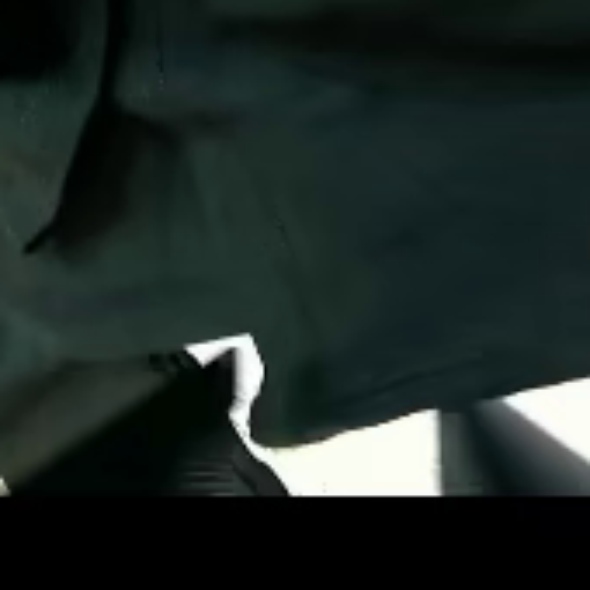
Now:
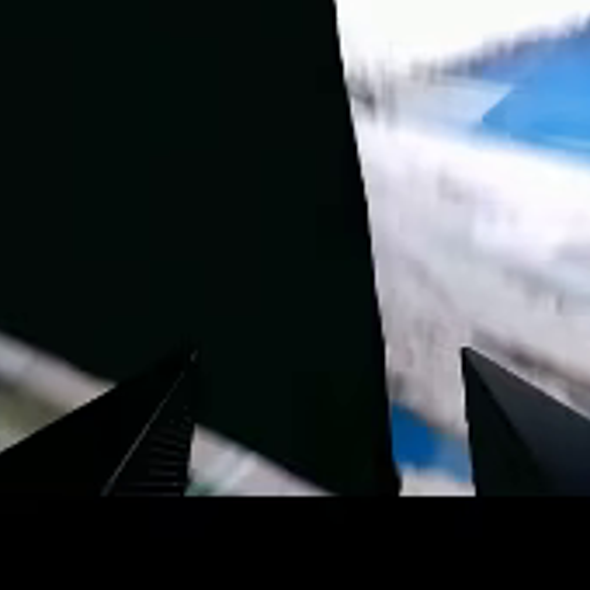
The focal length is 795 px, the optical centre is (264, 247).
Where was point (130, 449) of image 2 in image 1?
on the gripper
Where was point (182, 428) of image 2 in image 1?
on the gripper
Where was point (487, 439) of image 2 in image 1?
on the gripper
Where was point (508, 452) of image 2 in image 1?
on the gripper
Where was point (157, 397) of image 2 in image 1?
on the gripper
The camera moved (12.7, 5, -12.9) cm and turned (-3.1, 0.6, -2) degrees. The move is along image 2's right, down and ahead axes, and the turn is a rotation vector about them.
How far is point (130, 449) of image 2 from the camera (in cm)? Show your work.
Same point in image 1: it moves with the camera, so can't triangulate
Depth ≈ 12.4 cm
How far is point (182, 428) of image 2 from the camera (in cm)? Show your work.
Same point in image 1: it moves with the camera, so can't triangulate
Depth ≈ 15.6 cm
